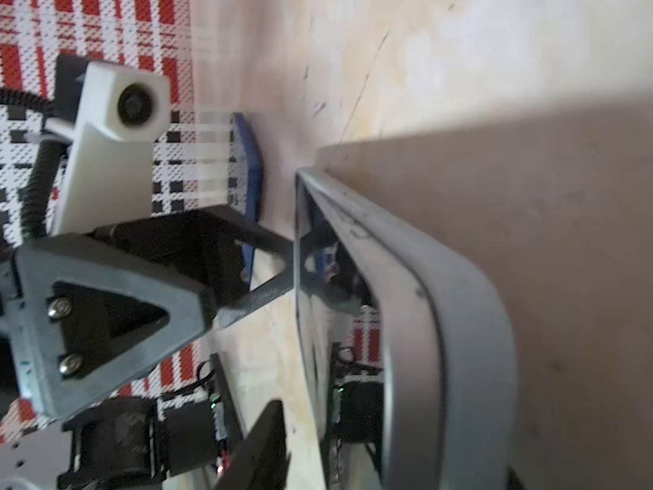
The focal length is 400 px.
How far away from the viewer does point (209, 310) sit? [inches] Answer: About 6.0 in
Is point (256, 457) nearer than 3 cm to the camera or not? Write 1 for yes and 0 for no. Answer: 0
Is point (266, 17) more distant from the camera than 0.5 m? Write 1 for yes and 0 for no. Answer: 0
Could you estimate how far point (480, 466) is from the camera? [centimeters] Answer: About 5.4 cm
